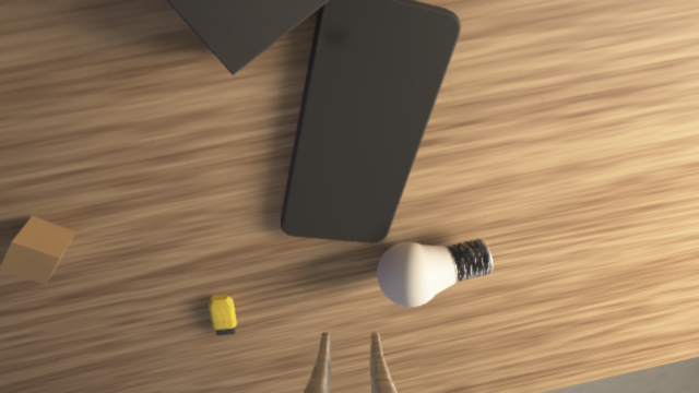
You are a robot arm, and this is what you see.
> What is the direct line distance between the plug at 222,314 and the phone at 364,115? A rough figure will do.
About 18 centimetres.
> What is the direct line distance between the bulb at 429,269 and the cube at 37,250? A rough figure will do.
About 22 centimetres.
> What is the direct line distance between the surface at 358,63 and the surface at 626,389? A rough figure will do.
About 218 centimetres.
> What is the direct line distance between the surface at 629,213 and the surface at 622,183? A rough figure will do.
About 3 centimetres.
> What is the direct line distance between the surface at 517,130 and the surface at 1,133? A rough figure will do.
About 28 centimetres.
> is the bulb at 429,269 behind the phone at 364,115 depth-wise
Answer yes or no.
yes
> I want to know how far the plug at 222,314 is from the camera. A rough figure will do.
The plug at 222,314 sits about 30 centimetres away.
